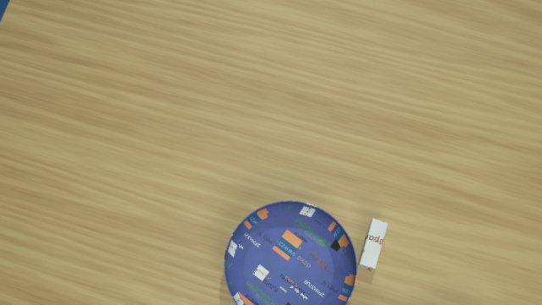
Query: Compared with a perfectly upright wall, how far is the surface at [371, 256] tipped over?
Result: around 90 degrees
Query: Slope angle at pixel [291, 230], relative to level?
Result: around 1 degree
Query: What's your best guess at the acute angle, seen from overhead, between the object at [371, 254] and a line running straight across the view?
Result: around 72 degrees
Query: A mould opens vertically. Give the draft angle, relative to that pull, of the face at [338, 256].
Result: around 53 degrees
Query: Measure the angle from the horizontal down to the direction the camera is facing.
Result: around 72 degrees
